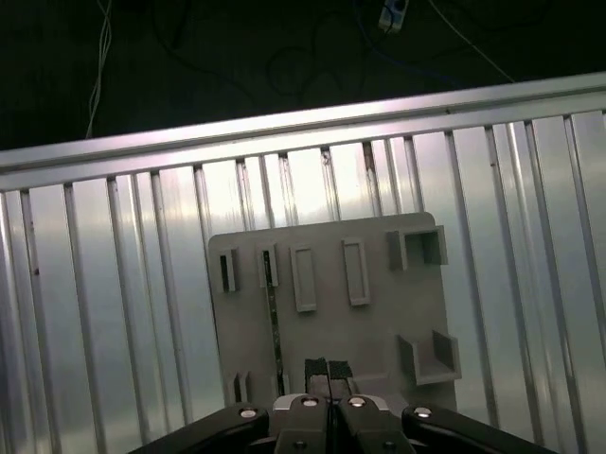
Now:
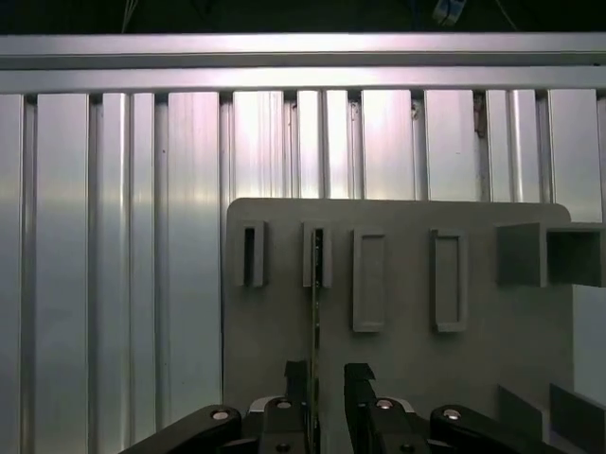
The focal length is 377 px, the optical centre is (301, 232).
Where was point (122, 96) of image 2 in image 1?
[128, 176]
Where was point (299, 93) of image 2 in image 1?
[246, 159]
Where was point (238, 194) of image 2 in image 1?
[213, 231]
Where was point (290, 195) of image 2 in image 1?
[248, 225]
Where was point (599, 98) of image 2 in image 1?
[448, 135]
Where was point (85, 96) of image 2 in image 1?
[104, 179]
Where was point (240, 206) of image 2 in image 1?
[216, 240]
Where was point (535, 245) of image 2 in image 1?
[398, 244]
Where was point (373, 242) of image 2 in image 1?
[303, 253]
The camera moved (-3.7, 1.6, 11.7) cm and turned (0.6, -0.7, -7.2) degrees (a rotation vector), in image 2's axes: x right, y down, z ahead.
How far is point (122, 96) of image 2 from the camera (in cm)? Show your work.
Match in image 1: (128, 176)
Lens distortion: small
With the camera's turn undone = (128, 176) rotated by (-0.6, 0.7, 7.2) degrees = (142, 160)
Shift in y = 160 − 96 = 64 px
Pixels from centre = 160 − 232 = -72 px
Depth = (focal length × move down − pixels from centre × move ahead) ÷ shift = (377 × 1.6 − (-72) × 11.7) ÷ 64 = (603.2 − (-842.4)) ÷ 64 = 1445.6 ÷ 64 = 22.6 cm
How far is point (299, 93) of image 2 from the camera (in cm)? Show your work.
Match in image 1: (246, 159)
Lens distortion: small
With the camera's turn undone = (246, 159) rotated by (-0.6, 0.7, 7.2) degrees = (260, 157)
Shift in y = 157 − 93 = 64 px
Pixels from centre = 157 − 232 = -75 px
Depth = (focal length × move down − pixels from centre × move ahead) ÷ shift = (377 × 1.6 − (-75) × 11.7) ÷ 64 = (603.2 − (-877.5)) ÷ 64 = 1480.7 ÷ 64 = 23.1 cm
